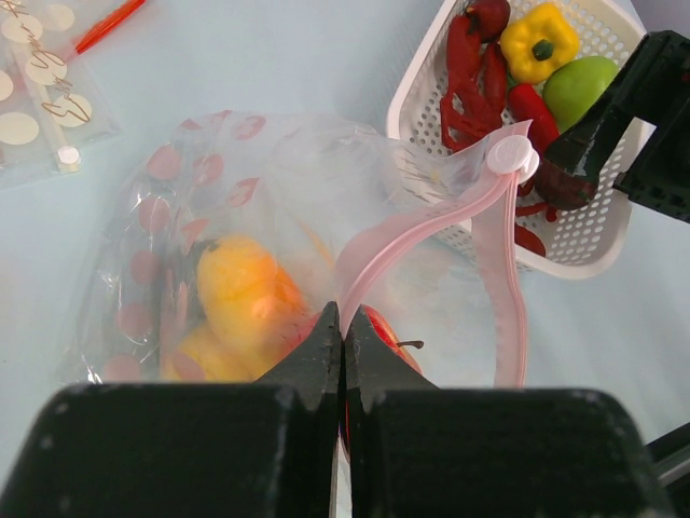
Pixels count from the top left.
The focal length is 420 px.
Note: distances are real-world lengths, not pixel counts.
Query: Tell me how far it is between the spot at column 201, row 182 and the spot at column 574, row 308.
Result: Just about 38.2 cm.
Query: So how far away from us is the spot at column 618, row 181 in this picture?
Result: Roughly 30.1 cm from the viewpoint.
Query: Report the depth value at the spot at column 630, row 391.
Result: Looks like 42.1 cm.
Query: Camera-to-spot at column 573, row 185 range?
Result: It's about 39.9 cm away.
